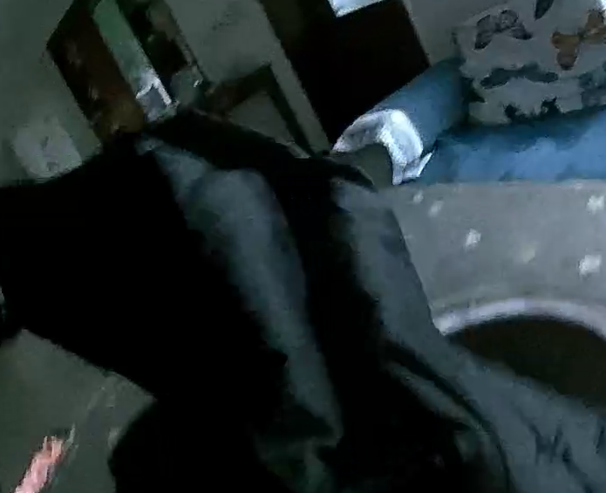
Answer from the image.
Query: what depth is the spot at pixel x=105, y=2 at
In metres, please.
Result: 3.35 metres
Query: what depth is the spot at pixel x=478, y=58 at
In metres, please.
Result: 2.01 metres
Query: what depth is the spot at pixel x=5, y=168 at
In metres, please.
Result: 4.02 metres
